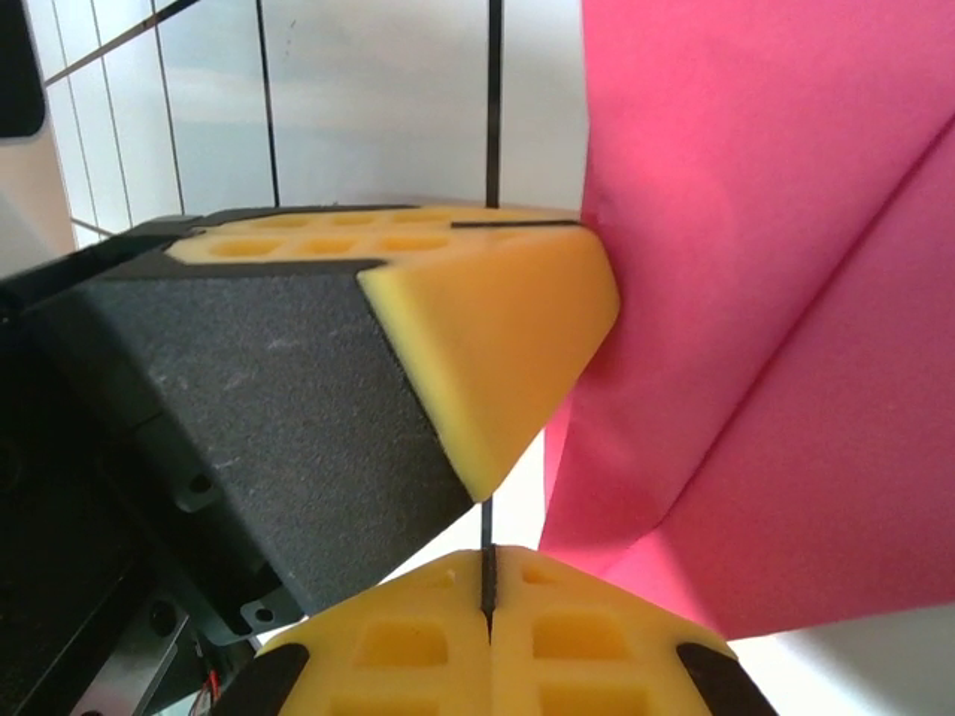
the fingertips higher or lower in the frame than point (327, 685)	higher
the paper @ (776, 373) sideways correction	39 mm right
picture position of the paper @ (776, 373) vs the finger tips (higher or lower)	higher
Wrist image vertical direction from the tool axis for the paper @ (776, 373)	up
